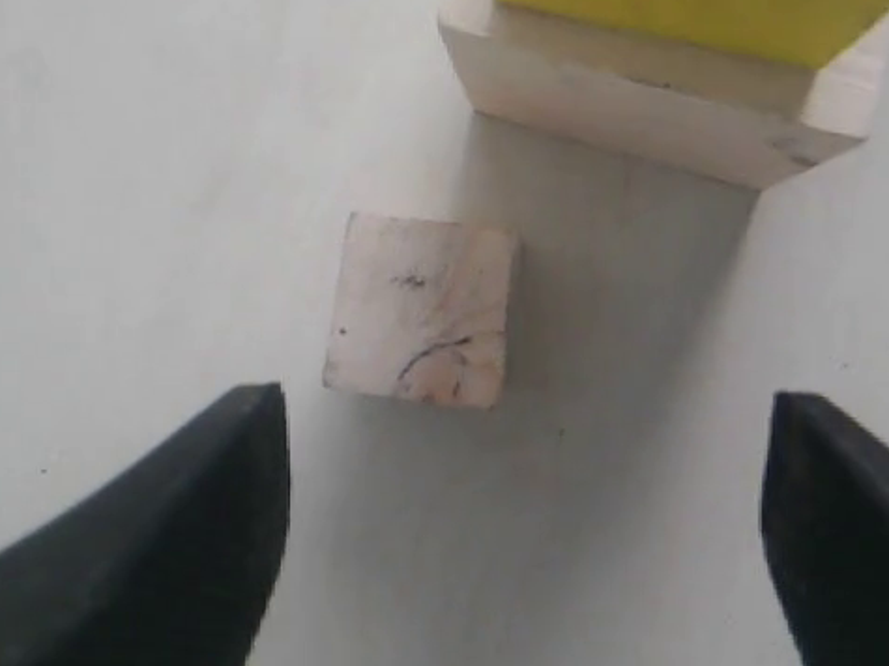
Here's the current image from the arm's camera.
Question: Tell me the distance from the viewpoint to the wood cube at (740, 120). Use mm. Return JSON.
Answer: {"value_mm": 173}

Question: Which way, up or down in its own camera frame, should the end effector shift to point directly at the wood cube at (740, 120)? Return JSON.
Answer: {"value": "up"}

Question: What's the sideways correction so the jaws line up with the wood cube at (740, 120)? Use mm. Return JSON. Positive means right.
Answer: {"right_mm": 39}

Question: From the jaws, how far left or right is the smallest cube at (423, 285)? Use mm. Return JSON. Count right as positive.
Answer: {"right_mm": -24}

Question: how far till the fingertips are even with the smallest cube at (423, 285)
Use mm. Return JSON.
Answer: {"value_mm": 84}

